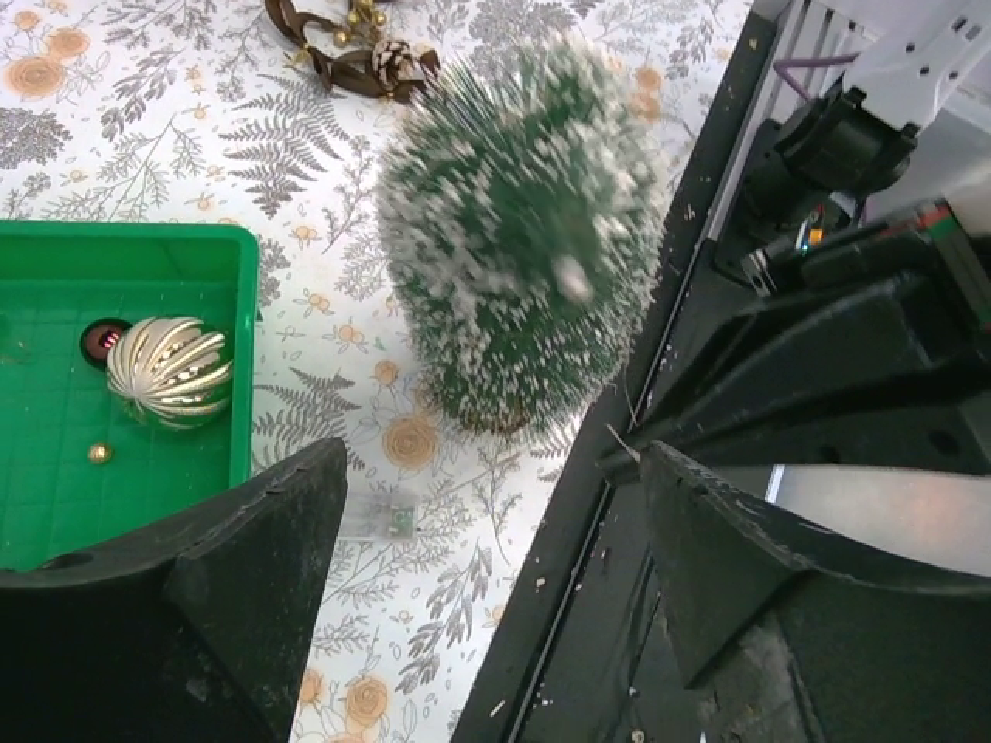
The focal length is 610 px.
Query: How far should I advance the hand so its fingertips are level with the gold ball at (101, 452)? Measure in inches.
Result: About 5.3 in along the axis.
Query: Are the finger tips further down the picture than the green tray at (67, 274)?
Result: Yes.
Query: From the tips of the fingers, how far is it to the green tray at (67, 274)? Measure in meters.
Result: It's 0.424 m.
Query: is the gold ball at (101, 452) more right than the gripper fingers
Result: No
